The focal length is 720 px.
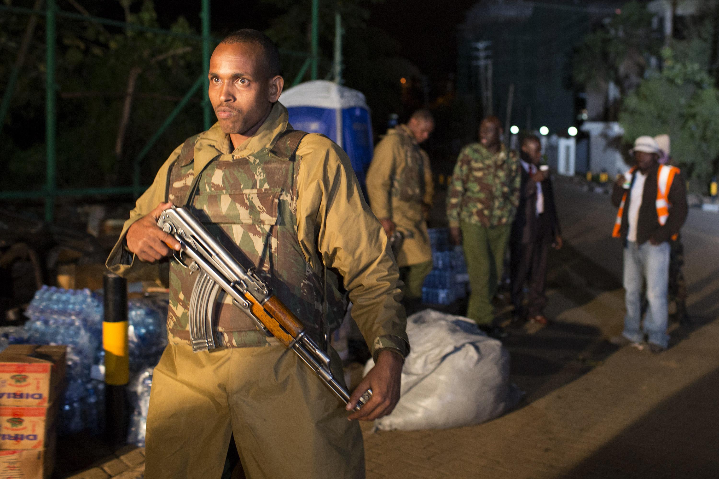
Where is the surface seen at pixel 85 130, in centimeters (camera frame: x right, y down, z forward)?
(-529, -210, 1383)

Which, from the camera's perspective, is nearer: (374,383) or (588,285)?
(374,383)

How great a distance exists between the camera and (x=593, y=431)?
14.6 feet

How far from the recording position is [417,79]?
79938mm

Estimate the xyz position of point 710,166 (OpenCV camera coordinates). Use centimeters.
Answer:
(1288, -269, 2630)

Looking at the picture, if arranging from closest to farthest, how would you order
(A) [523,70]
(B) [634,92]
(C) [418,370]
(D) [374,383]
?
(D) [374,383] → (C) [418,370] → (B) [634,92] → (A) [523,70]

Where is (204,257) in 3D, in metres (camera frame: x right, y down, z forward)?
(-0.45, 0.05, 2.06)

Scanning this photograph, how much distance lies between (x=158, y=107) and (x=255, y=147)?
12.3m

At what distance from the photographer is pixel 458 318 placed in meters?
5.14

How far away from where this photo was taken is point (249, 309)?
2.02m

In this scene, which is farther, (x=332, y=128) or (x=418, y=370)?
(x=332, y=128)

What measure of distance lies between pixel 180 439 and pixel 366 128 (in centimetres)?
635

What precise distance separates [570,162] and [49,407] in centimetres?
5086

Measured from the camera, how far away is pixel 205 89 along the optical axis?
9.95m

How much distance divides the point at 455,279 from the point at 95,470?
527 centimetres

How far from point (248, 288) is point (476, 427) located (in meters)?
2.90

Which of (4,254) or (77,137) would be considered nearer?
(4,254)

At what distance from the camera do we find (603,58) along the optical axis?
42562 millimetres

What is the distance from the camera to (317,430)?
79.6 inches

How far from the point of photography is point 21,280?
8594 millimetres

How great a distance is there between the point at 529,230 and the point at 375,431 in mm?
3473

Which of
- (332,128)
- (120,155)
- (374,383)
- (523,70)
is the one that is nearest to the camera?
(374,383)

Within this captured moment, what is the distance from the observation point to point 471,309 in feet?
21.4
